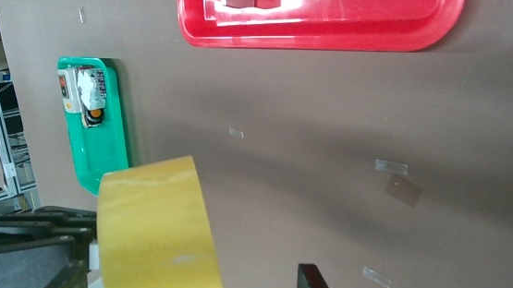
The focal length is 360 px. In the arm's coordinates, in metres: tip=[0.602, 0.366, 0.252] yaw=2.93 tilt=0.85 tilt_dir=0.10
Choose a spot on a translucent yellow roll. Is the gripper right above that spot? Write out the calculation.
Translucent yellow roll: pixel (158, 259)
Spot straight below the gripper: (195, 270)
Error right in the image ≈ -0.003 m
Error up in the image ≈ 0.015 m
Image right, in the arm's axes = (cos(yaw), sin(yaw)) = (cos(2.93), sin(2.93)) = (-0.978, 0.210)
Image up, in the arm's axes = (-sin(yaw), cos(yaw)) = (-0.210, -0.978)
Move = error right × image right + error up × image up = -0.003 × (-0.978, 0.210) + 0.015 × (-0.210, -0.978) = (0.000, -0.015) m
Goal = tip + move = (0.602, 0.366) + (0.000, -0.015) = (0.602, 0.351) m
Distance to move = √(0.000² + (-0.015)²) = 0.015 m
Lined up (within 0.02 m)? 0.015 < 0.02, so yes
